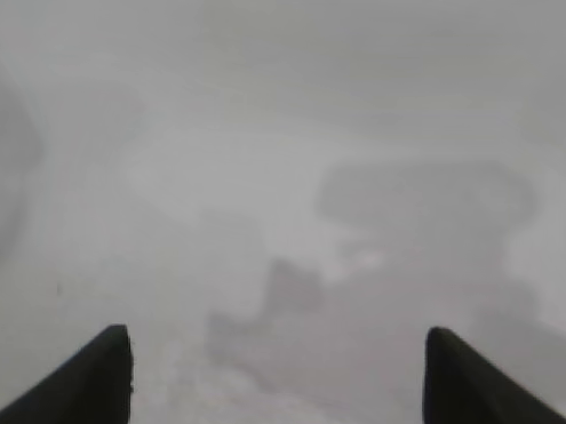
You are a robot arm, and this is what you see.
**How far away does the spot at 423,149 sit from the point where this was shot? Reply in plain English.**
The spot at 423,149 has a depth from the camera of 24.9 cm.

**distance camera the spot at 144,356
Reply in plain English.**
The image puts the spot at 144,356 at a depth of 27.0 cm.

**Tell me if the spot at 124,260 is nearer to the camera than 10 cm.**
No.

**How far is the spot at 365,86 from where the picture was taken? Reply in plain English.**
The estimated depth of the spot at 365,86 from the camera is 25.8 cm.

**Estimate the true distance between the spot at 445,109 and the spot at 423,149. Reply in plain English.**
The 3D distance between the spot at 445,109 and the spot at 423,149 comes to 1.9 cm.

**Looking at this photo, what's the depth of the spot at 445,109? Reply in plain English.**
The distance between the lens and the spot at 445,109 is 24.9 cm.

